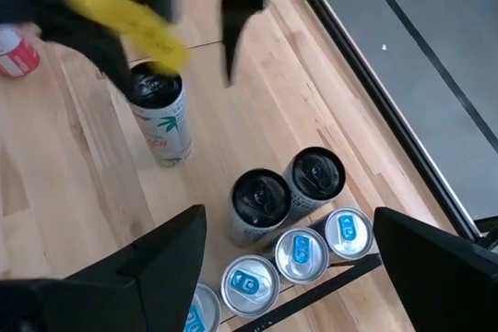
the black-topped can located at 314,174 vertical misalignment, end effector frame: 5 cm down.
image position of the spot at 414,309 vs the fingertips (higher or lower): Lower.
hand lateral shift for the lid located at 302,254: 2 cm to the right.
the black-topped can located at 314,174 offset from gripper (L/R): 3 cm to the right.
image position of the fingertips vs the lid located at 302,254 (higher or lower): Higher.
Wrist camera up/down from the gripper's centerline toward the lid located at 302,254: Down.
